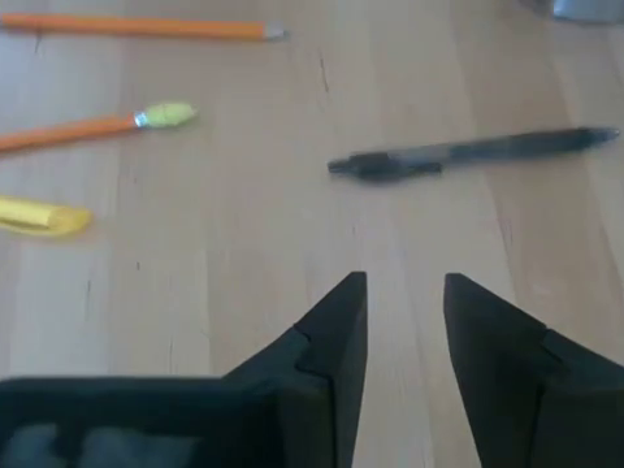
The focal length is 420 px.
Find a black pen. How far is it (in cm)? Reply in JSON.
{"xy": [472, 151], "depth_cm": 19.8}
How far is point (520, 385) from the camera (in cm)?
6.6
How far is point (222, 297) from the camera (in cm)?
18.8
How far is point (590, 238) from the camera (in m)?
0.187
